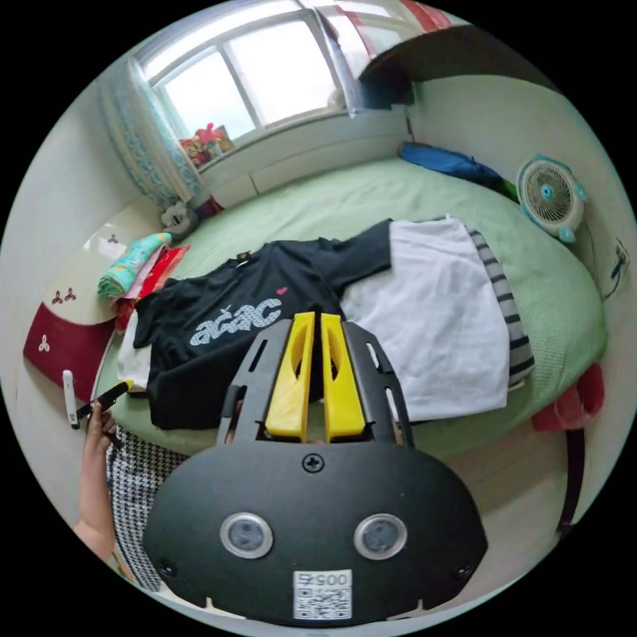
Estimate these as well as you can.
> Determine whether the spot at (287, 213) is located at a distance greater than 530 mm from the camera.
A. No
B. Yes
B
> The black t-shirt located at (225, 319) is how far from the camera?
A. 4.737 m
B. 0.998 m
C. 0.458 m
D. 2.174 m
C
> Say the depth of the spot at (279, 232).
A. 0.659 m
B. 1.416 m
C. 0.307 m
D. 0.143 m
A
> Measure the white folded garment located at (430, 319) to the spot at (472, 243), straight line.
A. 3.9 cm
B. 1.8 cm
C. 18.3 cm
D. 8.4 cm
C
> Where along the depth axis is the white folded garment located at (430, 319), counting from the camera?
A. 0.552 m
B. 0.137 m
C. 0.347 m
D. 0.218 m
D
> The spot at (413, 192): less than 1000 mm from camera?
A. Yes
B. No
A
